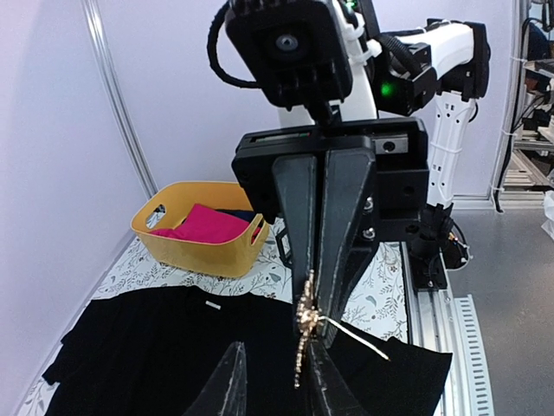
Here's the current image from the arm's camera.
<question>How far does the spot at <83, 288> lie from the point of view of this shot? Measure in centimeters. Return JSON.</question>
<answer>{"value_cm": 61.2}</answer>
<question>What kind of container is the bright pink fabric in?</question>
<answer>A yellow basket</answer>
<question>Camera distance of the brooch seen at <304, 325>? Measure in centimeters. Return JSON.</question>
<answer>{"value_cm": 8.7}</answer>
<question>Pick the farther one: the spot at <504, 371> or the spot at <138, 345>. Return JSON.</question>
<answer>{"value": "spot at <138, 345>"}</answer>
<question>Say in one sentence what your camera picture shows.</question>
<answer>A black robot gripper holds a small gold-coloured ornament above a table with a black garment and a yellow basket of fabric on it.</answer>
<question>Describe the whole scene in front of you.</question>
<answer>A robot arm's black gripper is holding a small gold-coloured piece of jewellery, with the tips of my own dark fingers showing at the bottom edge. Behind it, a black garment lies spread on a table covered in a white cloth with a leafy print, and a yellow basket with folded fabric in it sits at the back. Pale panels stand behind the table, and a grey floor is visible to the right.</answer>
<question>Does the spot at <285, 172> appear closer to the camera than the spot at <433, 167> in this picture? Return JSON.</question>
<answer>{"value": true}</answer>
